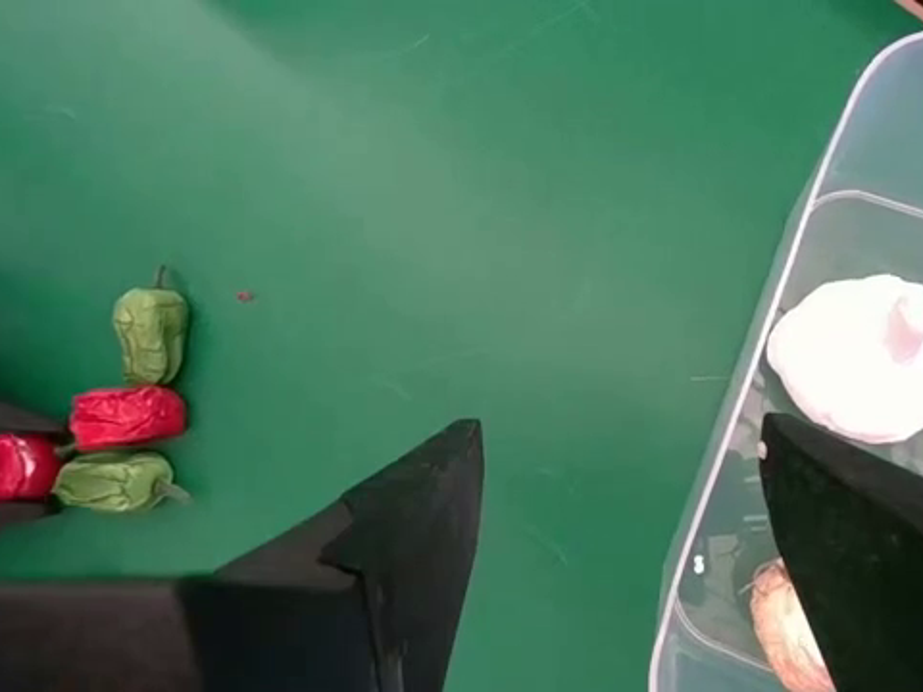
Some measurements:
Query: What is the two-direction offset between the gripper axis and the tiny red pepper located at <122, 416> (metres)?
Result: The gripper should go 0.166 metres left and 0.048 metres down.
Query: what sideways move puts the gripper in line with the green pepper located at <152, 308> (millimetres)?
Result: About 161 millimetres left.
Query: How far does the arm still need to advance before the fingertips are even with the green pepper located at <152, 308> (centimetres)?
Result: Still 12.7 centimetres.
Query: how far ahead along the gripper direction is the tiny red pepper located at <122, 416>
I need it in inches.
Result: Something like 4.1 inches.
